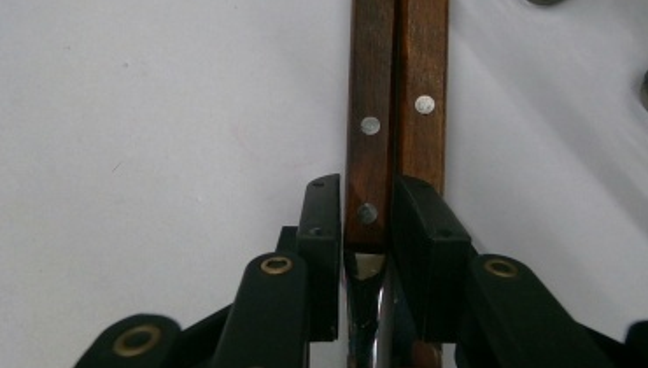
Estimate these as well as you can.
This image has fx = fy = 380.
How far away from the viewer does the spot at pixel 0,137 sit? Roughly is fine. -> 12 cm
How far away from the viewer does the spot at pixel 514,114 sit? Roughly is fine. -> 12 cm
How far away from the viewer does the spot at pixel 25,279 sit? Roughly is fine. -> 11 cm
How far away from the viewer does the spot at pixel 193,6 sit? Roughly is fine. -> 14 cm
